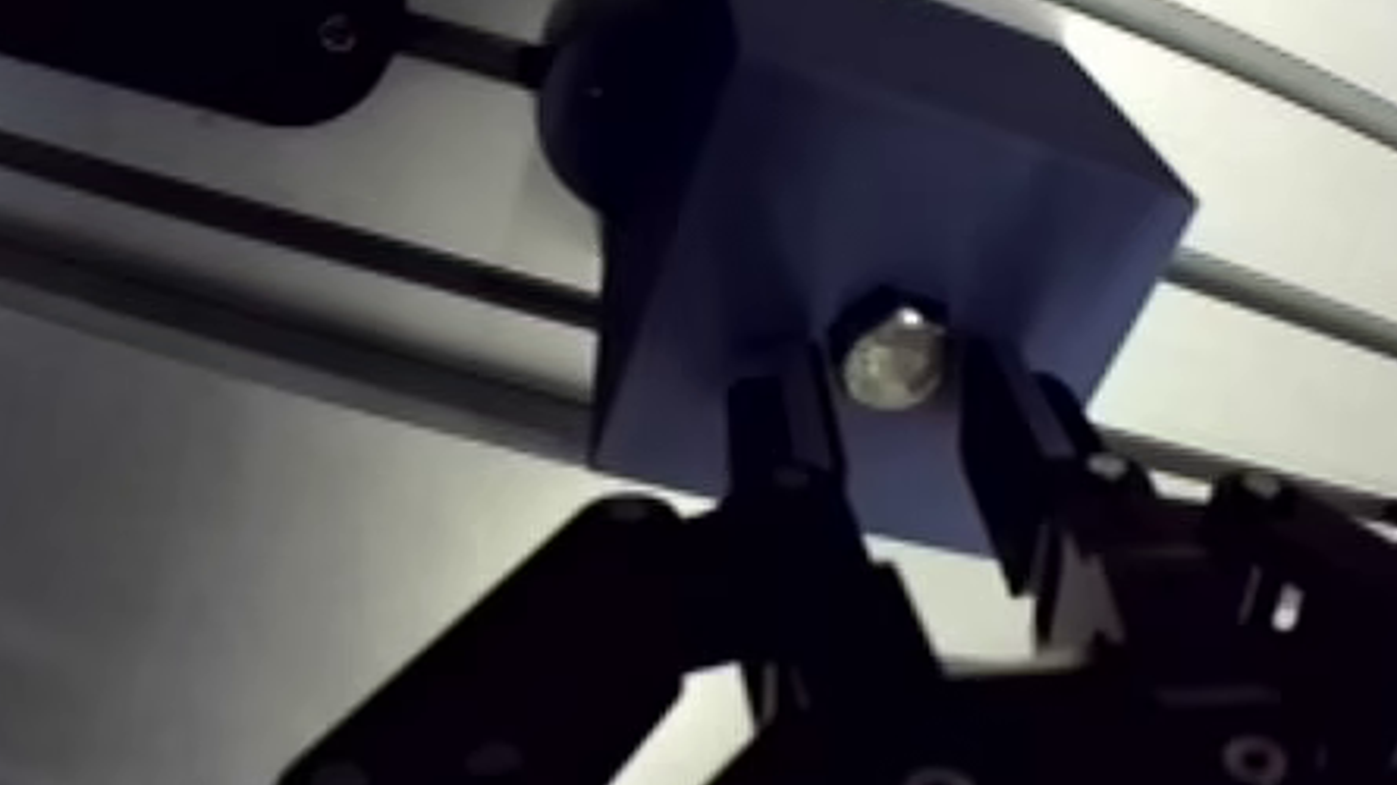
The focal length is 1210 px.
lens-to-small bright metal bolt at (893, 359) distance (inches) = 7.0
the small bright metal bolt at (893, 359) physical width (inches) = 0.7
depth of the blue-grey square plastic block (inches) = 6.6
